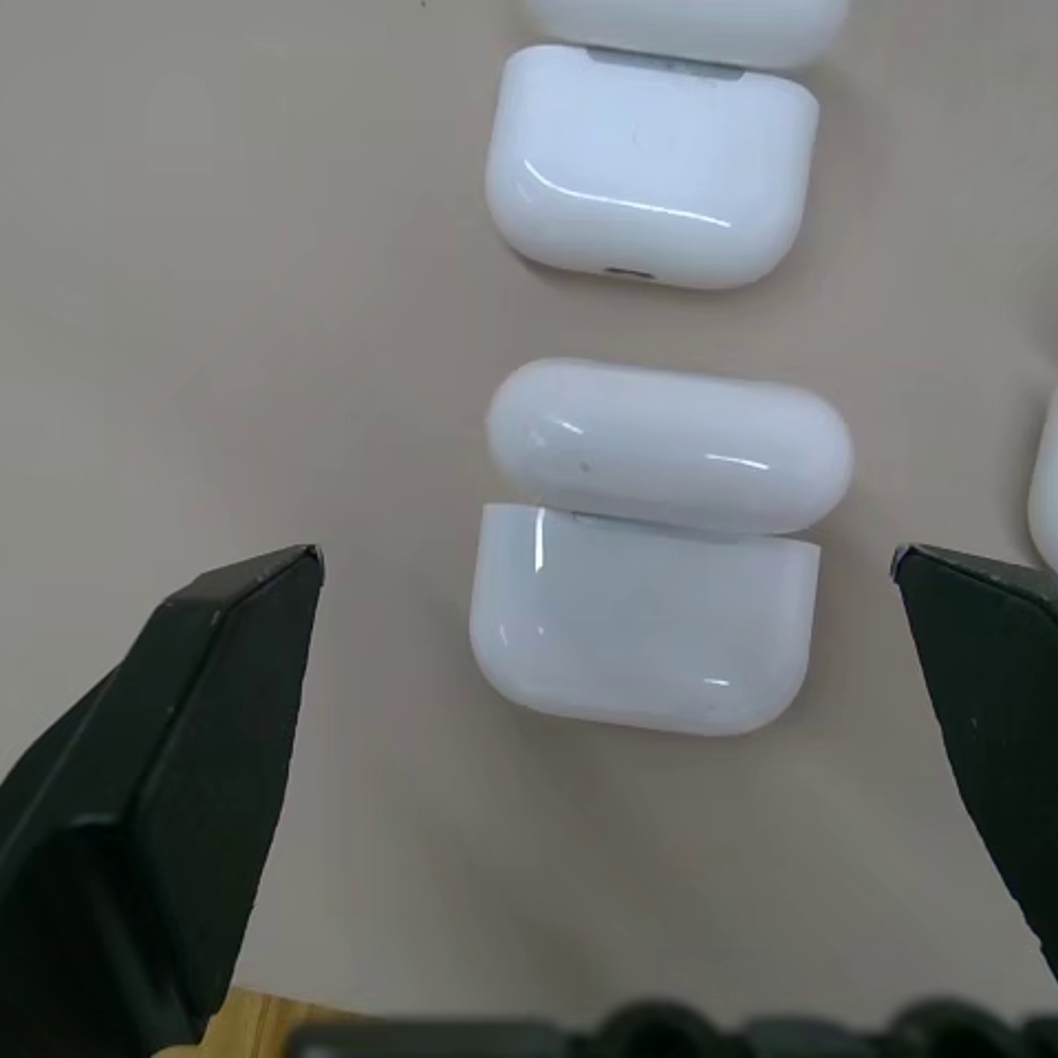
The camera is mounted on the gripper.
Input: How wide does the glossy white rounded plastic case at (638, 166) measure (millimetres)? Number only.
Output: 30
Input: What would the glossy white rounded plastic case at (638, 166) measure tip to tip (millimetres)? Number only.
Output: 45
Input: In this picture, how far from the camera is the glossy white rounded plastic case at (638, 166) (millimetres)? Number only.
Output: 117
